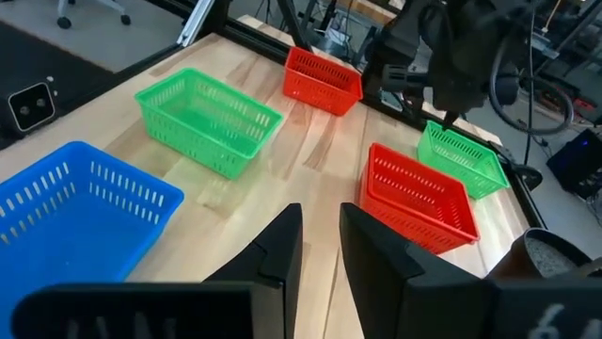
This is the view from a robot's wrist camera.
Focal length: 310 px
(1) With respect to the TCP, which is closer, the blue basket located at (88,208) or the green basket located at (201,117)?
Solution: Of the blue basket located at (88,208) and the green basket located at (201,117), the manipulator's fingertips sit nearer to the blue basket.
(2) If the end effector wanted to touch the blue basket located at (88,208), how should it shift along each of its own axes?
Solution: The hand-frame displacement from the fingertips to the blue basket located at (88,208) is 20.9 cm to the left, 7.9 cm down and 16.1 cm forward.
